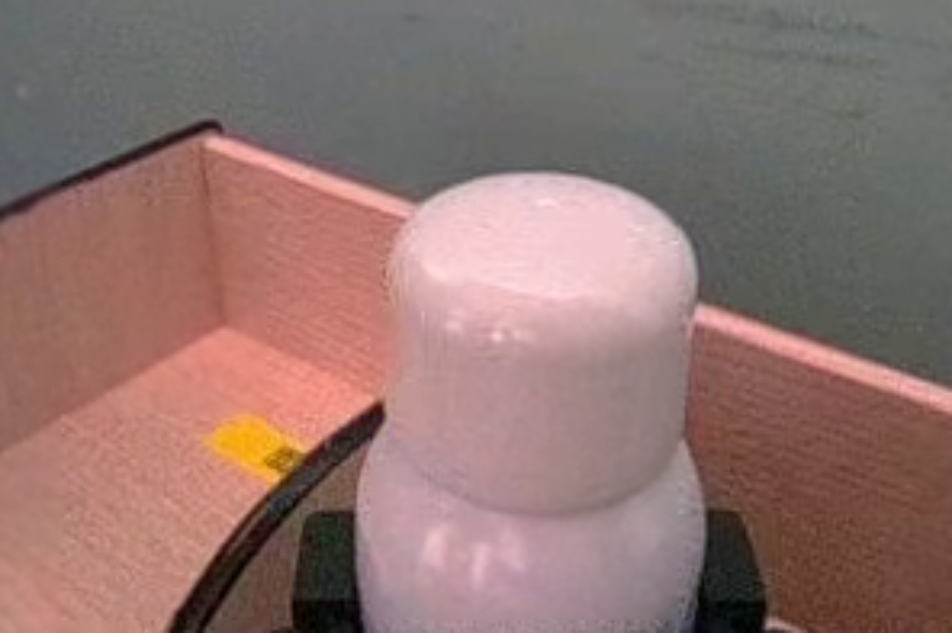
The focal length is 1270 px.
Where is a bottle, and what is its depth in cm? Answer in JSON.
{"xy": [525, 480], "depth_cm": 12.9}
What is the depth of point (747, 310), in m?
0.333
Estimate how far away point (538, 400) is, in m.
0.125
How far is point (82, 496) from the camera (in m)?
0.273
